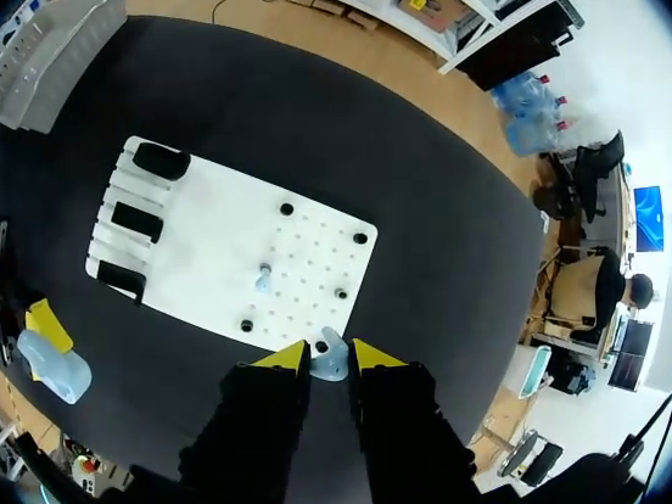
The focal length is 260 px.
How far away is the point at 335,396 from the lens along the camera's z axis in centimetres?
27.2

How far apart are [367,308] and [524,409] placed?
96.49 inches

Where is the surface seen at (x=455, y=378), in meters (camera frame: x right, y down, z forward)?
(0.183, 0.193, 0.329)

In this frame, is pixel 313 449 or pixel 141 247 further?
pixel 313 449

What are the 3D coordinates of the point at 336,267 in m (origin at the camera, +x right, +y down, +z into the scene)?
(0.001, 0.015, 0.261)

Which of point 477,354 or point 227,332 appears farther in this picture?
point 477,354

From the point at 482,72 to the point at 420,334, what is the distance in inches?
68.80

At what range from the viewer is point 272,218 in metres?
0.240

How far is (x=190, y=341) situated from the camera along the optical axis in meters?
0.224

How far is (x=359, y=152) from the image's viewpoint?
0.270 metres

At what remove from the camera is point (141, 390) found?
0.204 meters

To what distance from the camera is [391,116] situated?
0.281 metres

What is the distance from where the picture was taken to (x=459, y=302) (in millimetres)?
320

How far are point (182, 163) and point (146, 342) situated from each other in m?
0.189

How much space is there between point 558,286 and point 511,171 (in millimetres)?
831

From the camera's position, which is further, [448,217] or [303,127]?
[448,217]

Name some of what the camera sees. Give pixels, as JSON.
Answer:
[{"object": "tiny earbud", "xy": [330, 358]}]

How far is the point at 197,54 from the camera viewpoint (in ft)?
0.685
